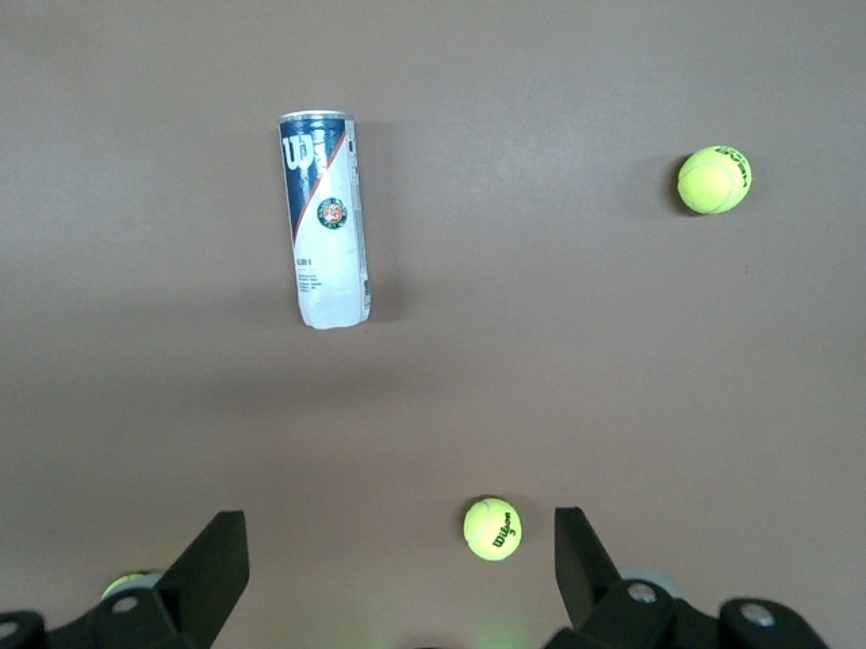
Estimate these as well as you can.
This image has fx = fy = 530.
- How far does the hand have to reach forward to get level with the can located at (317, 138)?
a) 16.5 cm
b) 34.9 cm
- b
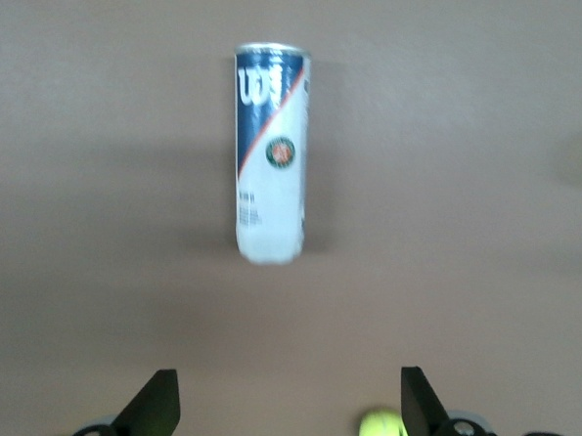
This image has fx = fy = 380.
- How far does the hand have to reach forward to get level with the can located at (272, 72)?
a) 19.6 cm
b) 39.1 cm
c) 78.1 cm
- a
